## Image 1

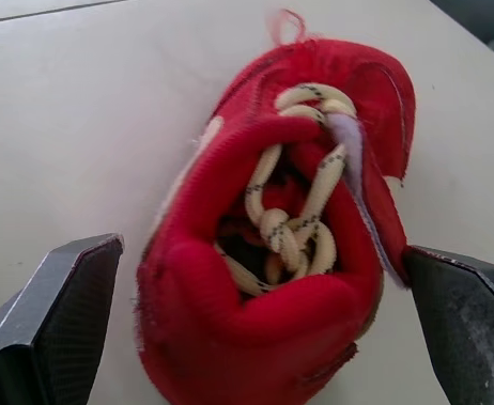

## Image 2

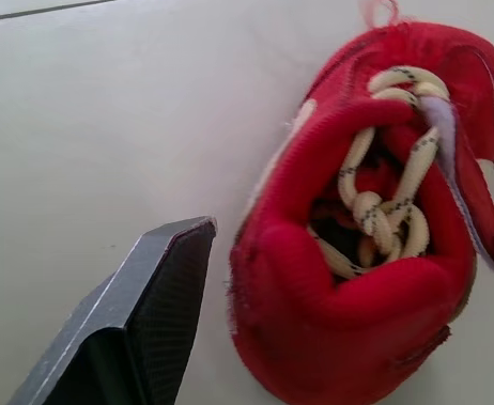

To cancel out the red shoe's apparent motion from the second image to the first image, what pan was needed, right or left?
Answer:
left
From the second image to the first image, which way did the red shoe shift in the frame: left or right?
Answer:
left
